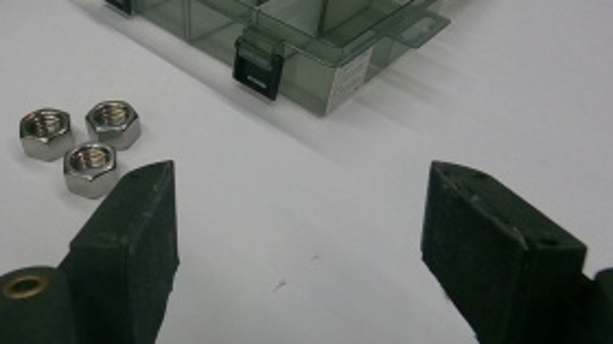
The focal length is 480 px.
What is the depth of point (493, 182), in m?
0.089
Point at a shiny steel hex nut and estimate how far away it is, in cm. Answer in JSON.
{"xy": [90, 167], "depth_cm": 19.9}
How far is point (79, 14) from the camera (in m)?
0.297
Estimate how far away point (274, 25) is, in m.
0.224
